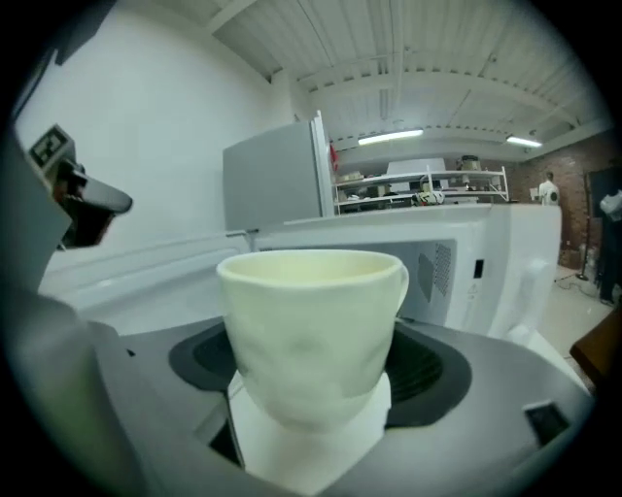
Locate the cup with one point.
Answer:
[311, 330]

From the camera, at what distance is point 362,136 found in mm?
2596

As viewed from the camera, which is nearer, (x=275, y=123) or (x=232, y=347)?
(x=232, y=347)

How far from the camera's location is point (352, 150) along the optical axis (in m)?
2.789

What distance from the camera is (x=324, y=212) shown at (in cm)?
57.9

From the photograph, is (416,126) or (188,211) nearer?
(188,211)

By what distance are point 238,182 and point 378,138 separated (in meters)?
2.660

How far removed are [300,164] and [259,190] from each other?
0.225 meters

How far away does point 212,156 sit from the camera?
70.1cm

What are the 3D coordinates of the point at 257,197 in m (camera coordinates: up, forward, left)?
(0.229, 0.642, 0.259)

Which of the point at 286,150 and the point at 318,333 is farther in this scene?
the point at 286,150

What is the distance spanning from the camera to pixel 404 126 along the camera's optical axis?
6.937ft

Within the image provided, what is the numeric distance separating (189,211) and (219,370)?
2.732 feet

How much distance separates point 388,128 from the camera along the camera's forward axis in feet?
7.423

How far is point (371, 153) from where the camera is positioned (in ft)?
8.824

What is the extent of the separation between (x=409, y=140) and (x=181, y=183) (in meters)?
3.790

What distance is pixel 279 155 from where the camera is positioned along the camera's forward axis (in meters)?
0.590

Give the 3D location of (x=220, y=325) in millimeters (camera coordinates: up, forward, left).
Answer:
(-39, 61, 46)
